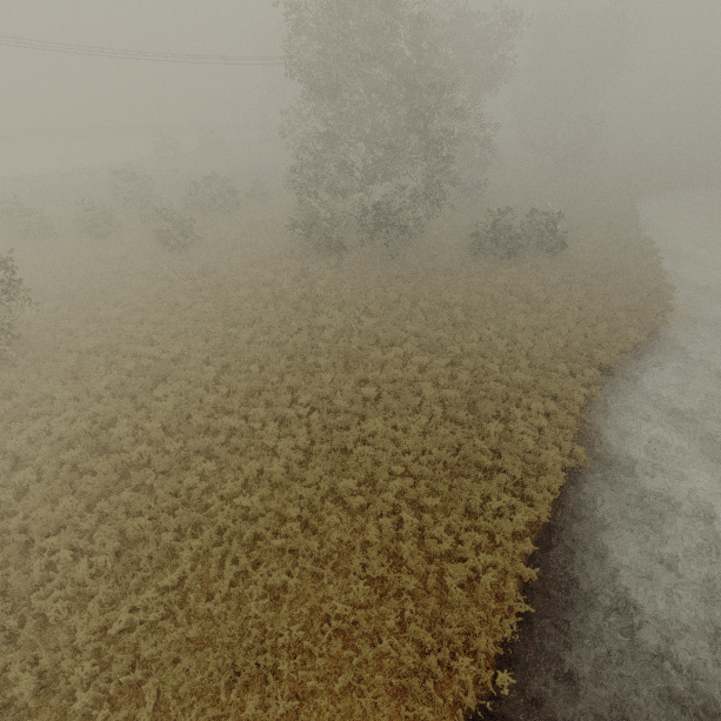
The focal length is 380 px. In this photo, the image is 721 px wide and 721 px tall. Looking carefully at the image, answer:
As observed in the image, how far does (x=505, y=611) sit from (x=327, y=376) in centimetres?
1002

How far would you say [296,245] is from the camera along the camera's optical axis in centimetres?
2768

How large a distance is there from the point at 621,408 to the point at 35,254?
3423cm

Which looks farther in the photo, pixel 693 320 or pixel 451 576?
pixel 693 320

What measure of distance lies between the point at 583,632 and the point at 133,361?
60.8 ft

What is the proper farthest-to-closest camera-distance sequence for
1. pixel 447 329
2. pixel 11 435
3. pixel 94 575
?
1. pixel 447 329
2. pixel 11 435
3. pixel 94 575

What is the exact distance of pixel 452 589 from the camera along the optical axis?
10.0m

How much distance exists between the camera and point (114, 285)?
22.1 m

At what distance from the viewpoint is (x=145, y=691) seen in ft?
27.6

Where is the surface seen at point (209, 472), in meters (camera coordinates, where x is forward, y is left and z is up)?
(12.72, 5.05, -3.75)

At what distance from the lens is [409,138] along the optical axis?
20.6 metres

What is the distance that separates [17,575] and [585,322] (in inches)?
1009

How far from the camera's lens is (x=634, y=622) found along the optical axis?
10066 mm

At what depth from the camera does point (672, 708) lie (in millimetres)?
8742

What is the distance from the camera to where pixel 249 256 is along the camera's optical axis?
83.2 feet

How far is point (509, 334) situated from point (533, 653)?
44.5 ft

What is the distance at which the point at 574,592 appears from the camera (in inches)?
415

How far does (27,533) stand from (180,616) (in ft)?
18.6

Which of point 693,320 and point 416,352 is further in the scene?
point 693,320

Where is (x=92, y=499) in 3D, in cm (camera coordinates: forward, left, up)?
(1187, 838, -433)

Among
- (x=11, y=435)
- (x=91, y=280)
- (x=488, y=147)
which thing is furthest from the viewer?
(x=488, y=147)

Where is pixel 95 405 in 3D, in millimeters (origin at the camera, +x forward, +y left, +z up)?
(14904, 10418, -1753)

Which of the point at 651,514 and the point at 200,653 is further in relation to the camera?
the point at 651,514
